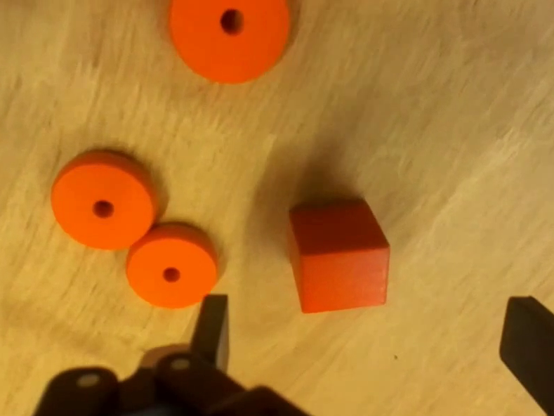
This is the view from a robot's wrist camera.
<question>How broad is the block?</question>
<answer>Approx. 34 mm.</answer>
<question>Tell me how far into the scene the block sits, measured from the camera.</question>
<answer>Approx. 183 mm.</answer>
